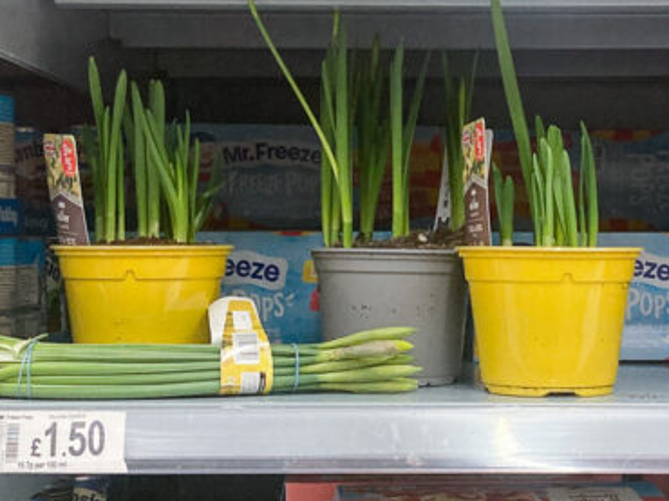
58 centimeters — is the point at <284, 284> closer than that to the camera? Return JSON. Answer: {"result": false}
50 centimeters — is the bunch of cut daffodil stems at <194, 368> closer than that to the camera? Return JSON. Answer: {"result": false}
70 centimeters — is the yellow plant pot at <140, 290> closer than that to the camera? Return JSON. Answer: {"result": false}
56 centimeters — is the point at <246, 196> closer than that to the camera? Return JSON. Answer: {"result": false}
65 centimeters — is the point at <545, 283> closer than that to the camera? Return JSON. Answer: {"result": false}
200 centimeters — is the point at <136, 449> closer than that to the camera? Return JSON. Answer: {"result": true}
